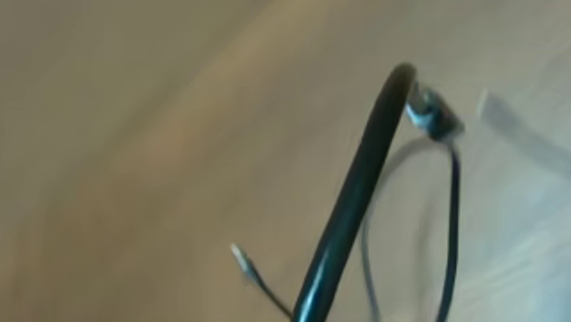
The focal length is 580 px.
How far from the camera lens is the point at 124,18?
0.60 meters

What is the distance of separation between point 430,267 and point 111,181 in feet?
1.44

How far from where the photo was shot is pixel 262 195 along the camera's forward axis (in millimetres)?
632

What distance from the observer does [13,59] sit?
0.59 metres

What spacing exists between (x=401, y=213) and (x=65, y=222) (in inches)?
19.04

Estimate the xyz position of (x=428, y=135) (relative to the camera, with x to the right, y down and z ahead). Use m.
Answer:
(0.135, -0.024, 0.544)

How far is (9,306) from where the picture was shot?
2.722 ft

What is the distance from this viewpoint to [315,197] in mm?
597

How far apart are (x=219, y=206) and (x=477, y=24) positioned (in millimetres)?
334

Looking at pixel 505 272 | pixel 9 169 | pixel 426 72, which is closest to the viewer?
pixel 505 272

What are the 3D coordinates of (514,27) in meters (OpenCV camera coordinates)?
(0.207, -0.120, 0.521)

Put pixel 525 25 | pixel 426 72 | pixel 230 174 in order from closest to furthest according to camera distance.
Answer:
pixel 525 25
pixel 426 72
pixel 230 174

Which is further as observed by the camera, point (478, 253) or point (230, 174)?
point (230, 174)

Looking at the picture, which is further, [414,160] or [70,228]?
[70,228]

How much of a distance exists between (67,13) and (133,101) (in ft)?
0.52

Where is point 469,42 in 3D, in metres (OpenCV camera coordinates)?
(0.173, -0.111, 0.540)

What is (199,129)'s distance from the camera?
2.292 ft

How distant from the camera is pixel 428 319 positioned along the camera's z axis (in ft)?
1.68

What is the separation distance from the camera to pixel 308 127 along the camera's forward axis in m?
0.62

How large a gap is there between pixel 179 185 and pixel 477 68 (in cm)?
36.4

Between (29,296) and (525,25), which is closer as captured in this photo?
(525,25)

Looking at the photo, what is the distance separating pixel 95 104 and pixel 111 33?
107 mm

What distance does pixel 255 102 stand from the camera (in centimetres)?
66.2
